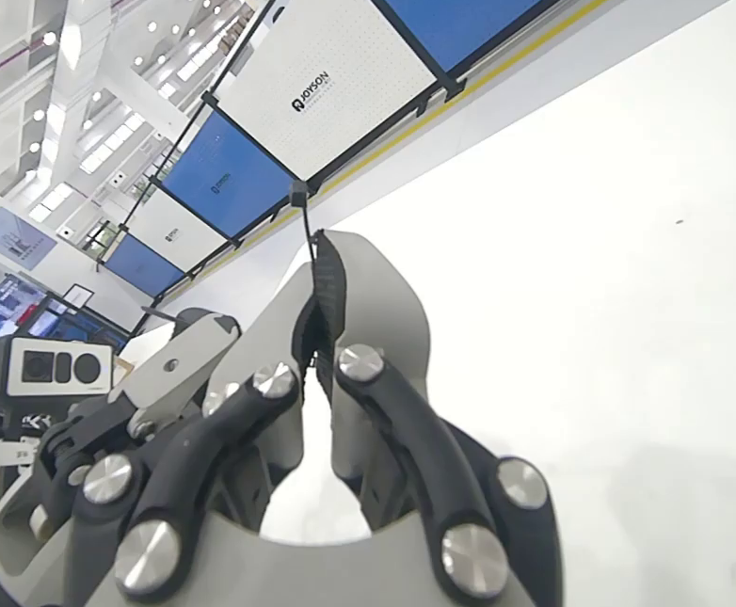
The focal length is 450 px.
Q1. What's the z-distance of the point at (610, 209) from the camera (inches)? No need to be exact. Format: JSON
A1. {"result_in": 12}

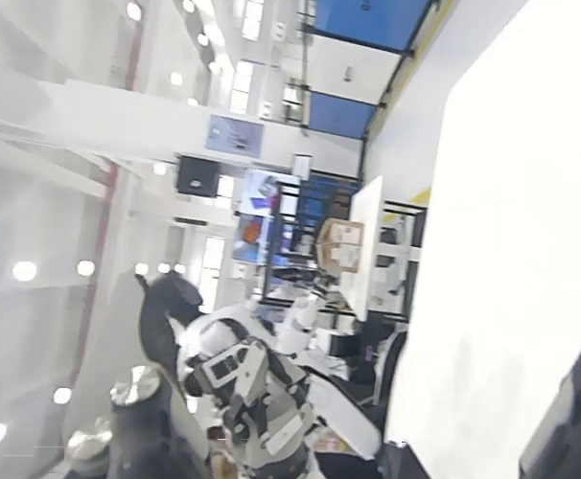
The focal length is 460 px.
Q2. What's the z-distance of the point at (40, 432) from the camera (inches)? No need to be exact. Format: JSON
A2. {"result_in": 226}

